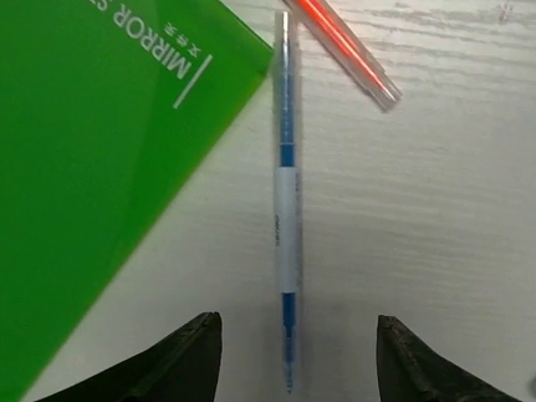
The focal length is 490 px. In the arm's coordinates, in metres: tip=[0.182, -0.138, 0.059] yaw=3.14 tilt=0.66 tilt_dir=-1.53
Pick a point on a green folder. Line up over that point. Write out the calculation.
Green folder: pixel (81, 86)
Where the gripper would land: (305, 284)
Gap right in the picture: about -0.079 m
Gap up in the picture: about 0.075 m
Picture right, in the arm's axes = (cos(yaw), sin(yaw)) = (cos(3.14), sin(3.14)) = (-1.000, 0.002)
Picture up, in the arm's axes = (-sin(yaw), cos(yaw)) = (-0.002, -1.000)
Move = gap right * picture right + gap up * picture up = -0.079 * (-1.000, 0.002) + 0.075 * (-0.002, -1.000) = (0.079, -0.075) m
Target = tip + move = (0.182, -0.138) + (0.079, -0.075) = (0.261, -0.213) m
Length of the move = sqrt(0.079^2 + (-0.075)^2) = 0.109 m
Already lined up (within 0.02 m)? 0.109 >= 0.02, so no
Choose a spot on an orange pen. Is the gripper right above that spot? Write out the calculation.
Orange pen: pixel (346, 51)
Where the gripper would land: (305, 284)
Gap right in the picture: about 0.015 m
Gap up in the picture: about 0.087 m
Picture right, in the arm's axes = (cos(yaw), sin(yaw)) = (cos(3.14), sin(3.14)) = (-1.000, 0.002)
Picture up, in the arm's axes = (-sin(yaw), cos(yaw)) = (-0.002, -1.000)
Move = gap right * picture right + gap up * picture up = 0.015 * (-1.000, 0.002) + 0.087 * (-0.002, -1.000) = (-0.015, -0.087) m
Target = tip + move = (0.182, -0.138) + (-0.015, -0.087) = (0.167, -0.225) m
Length of the move = sqrt((-0.015)^2 + (-0.087)^2) = 0.088 m
Lined up (within 0.02 m)? 0.088 >= 0.02, so no
